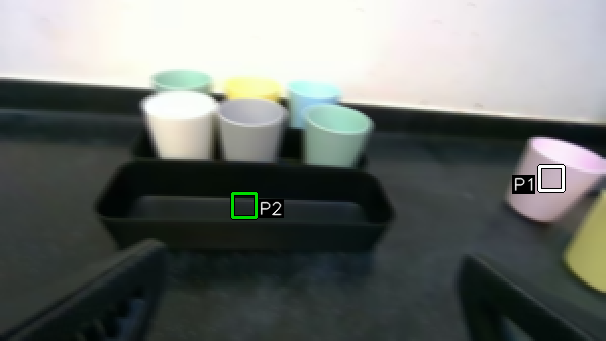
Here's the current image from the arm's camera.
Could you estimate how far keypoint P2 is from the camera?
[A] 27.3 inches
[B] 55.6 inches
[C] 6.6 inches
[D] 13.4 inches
D
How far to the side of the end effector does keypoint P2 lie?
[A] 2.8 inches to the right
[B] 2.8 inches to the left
B
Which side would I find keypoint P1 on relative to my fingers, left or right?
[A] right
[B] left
A
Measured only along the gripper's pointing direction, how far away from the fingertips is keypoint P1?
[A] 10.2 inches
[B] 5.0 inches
A
